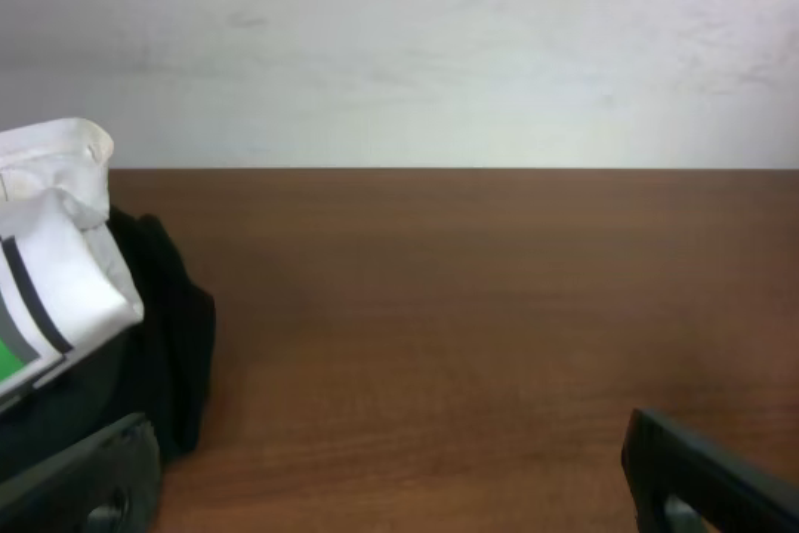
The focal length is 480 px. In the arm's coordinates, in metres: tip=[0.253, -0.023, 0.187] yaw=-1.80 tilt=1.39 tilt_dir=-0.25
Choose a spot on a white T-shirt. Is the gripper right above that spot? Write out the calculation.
White T-shirt: pixel (11, 296)
Going straight down, the gripper lands: below the picture
Error right in the picture ≈ -0.159 m
Error up in the picture ≈ 0.099 m
Picture right, in the arm's axes = (cos(yaw), sin(yaw)) = (cos(-1.80), sin(-1.80)) = (-0.227, -0.974)
Picture up, in the arm's axes = (-sin(yaw), cos(yaw)) = (0.974, -0.227)
Move = error right × picture right + error up × picture up = -0.159 × (-0.227, -0.974) + 0.099 × (0.974, -0.227) = (0.133, 0.132) m
Target = tip + move = (0.253, -0.023) + (0.133, 0.132) = (0.386, 0.109) m
Distance to move = √(0.133² + 0.132²) = 0.187 m
Lined up (within 0.02 m)? 0.187 ≥ 0.02, so no
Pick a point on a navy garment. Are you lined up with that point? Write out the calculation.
Navy garment: pixel (173, 341)
Going straight down, the gripper lands: below the picture
Error right in the picture ≈ -0.135 m
Error up in the picture ≈ 0.171 m
Picture right, in the arm's axes = (cos(yaw), sin(yaw)) = (cos(-1.80), sin(-1.80)) = (-0.227, -0.974)
Picture up, in the arm's axes = (-sin(yaw), cos(yaw)) = (0.974, -0.227)
Move = error right × picture right + error up × picture up = -0.135 × (-0.227, -0.974) + 0.171 × (0.974, -0.227) = (0.197, 0.093) m
Target = tip + move = (0.253, -0.023) + (0.197, 0.093) = (0.450, 0.070) m
Distance to move = √(0.197² + 0.093²) = 0.218 m
Lined up (within 0.02 m)? 0.218 ≥ 0.02, so no
